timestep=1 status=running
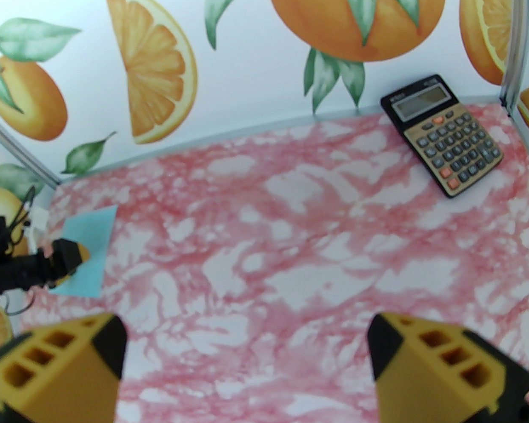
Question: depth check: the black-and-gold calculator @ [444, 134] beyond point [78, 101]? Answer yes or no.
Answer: No.

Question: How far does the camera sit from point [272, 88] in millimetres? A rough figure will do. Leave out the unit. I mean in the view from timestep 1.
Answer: 442

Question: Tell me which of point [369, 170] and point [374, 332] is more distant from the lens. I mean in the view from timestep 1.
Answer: point [369, 170]

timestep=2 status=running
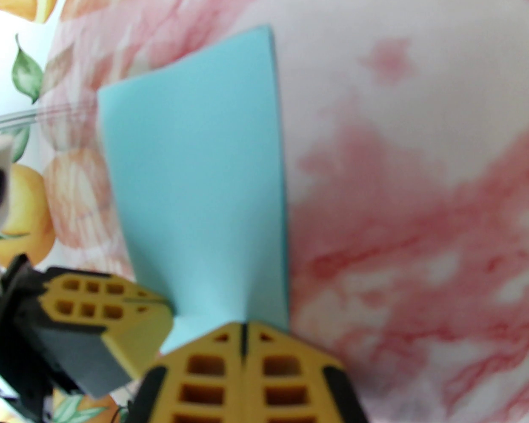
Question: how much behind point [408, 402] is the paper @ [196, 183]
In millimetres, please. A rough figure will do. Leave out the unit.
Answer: 33

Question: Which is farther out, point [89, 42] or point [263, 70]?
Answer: point [89, 42]

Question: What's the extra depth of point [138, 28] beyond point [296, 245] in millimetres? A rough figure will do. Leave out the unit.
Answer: 24

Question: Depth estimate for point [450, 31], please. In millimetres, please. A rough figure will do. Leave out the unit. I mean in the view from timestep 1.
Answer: 295

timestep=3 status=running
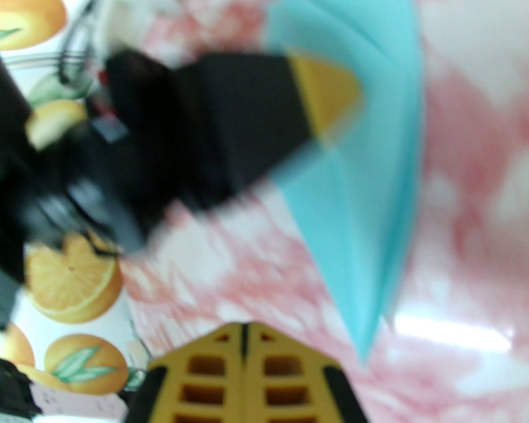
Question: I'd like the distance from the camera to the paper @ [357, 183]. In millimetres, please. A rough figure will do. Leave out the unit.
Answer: 128

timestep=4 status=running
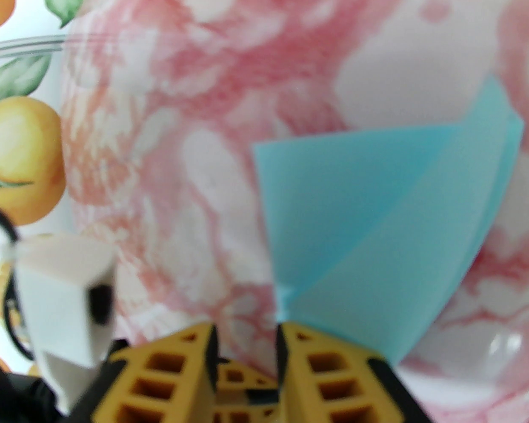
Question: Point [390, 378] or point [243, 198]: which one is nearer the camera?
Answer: point [390, 378]

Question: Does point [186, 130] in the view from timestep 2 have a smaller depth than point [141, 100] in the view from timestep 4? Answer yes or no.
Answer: Yes.

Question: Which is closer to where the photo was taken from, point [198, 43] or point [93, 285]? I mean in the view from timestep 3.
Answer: point [198, 43]

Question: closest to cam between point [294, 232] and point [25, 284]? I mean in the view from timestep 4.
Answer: point [25, 284]

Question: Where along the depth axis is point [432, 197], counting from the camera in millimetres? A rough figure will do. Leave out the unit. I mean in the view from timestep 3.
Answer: 101

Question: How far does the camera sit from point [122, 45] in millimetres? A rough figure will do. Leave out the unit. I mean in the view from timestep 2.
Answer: 108

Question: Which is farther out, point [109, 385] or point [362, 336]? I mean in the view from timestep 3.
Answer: point [109, 385]

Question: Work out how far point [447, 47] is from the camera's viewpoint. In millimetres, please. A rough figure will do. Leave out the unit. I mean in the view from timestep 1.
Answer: 323

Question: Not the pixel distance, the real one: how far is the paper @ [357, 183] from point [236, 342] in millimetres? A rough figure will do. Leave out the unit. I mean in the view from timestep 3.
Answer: 89

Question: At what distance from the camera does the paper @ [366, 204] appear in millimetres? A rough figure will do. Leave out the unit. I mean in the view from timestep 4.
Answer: 78

